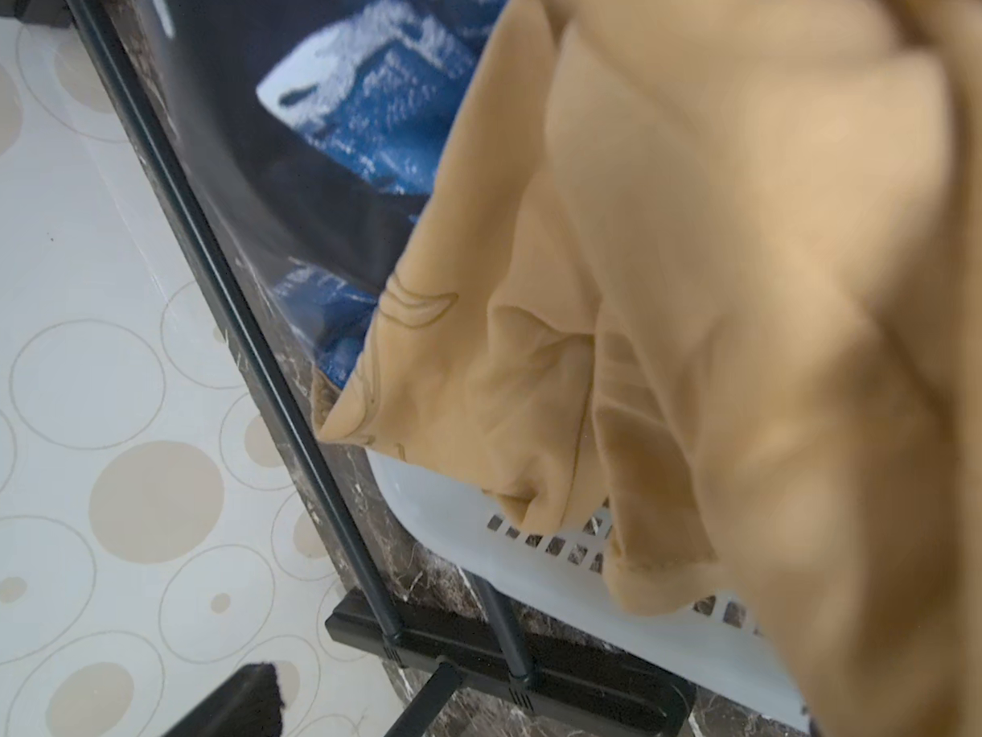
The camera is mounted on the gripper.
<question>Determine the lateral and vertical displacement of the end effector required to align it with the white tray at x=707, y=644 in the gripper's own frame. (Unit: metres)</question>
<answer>right by 0.053 m; down by 0.067 m</answer>
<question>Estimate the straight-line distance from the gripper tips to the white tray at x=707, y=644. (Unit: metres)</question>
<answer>0.106 m</answer>
